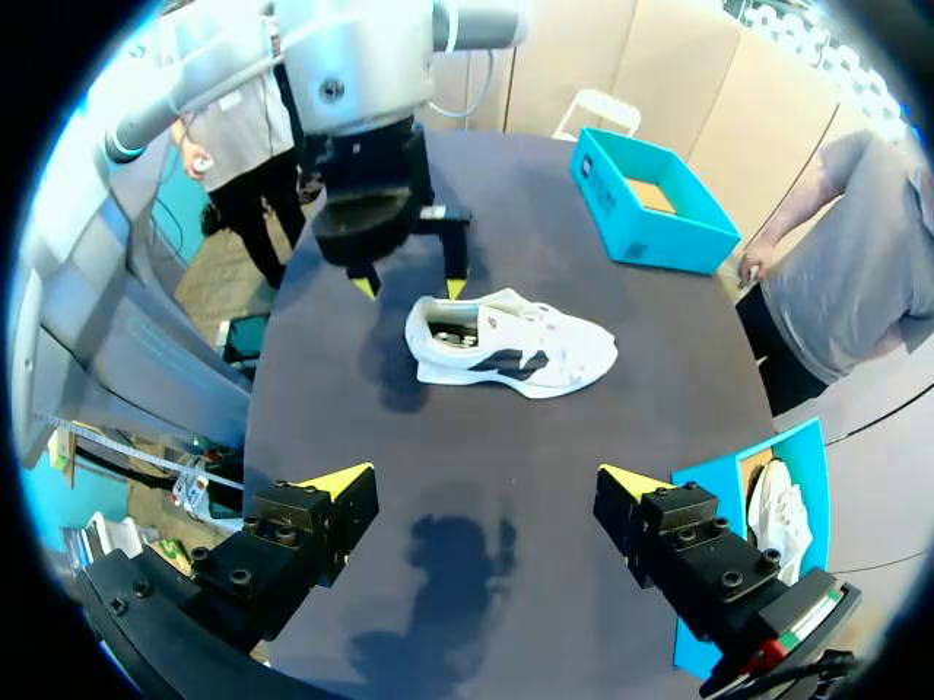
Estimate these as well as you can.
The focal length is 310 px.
the teal shoebox located at (657, 215)–the white sneaker located at (514, 341) distance (m): 0.362
the white sneaker located at (514, 341) measured width (m): 0.121
far object the teal shoebox located at (657, 215) vs the white sneaker located at (514, 341): teal shoebox
